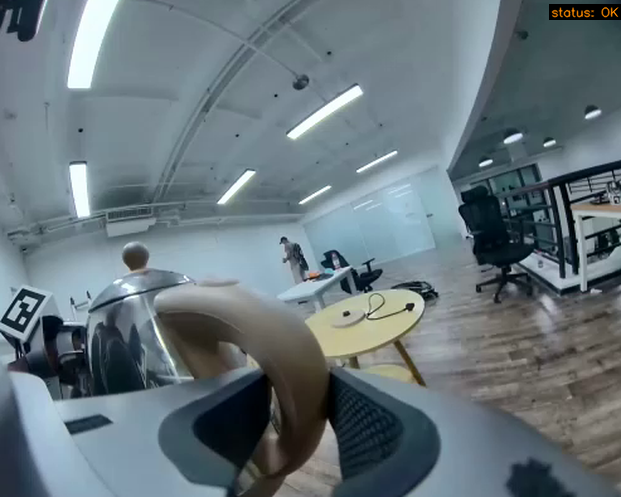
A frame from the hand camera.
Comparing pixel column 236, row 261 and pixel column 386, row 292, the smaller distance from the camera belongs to pixel column 386, row 292.
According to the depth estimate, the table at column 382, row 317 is 2.3 ft from the camera.
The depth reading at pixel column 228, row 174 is 14.6 ft.
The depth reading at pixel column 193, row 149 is 10.0 ft.
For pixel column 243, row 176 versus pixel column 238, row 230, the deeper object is pixel column 238, row 230.
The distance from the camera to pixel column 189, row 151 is 10.1 ft.
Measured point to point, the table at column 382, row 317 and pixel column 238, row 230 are 17.6 ft apart.
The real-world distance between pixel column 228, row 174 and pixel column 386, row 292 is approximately 15.5 ft.
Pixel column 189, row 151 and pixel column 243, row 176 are 3.9 ft apart.
